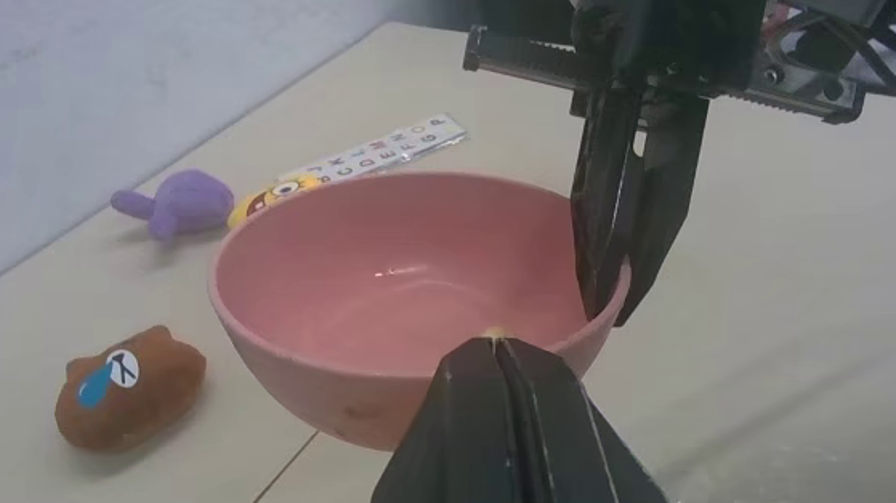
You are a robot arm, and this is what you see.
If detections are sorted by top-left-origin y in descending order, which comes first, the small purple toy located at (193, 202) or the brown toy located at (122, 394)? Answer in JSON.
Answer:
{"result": "the brown toy"}
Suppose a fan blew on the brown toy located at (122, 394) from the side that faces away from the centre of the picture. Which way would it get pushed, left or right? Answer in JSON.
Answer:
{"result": "right"}
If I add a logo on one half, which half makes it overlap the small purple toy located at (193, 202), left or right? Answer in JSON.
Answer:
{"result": "left"}
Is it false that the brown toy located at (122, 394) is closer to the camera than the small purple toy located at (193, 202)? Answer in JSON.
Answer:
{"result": "no"}
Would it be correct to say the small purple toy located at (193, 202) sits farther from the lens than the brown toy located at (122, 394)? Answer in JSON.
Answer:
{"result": "yes"}
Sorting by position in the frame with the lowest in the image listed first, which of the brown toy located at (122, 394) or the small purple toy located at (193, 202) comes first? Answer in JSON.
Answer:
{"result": "the brown toy"}
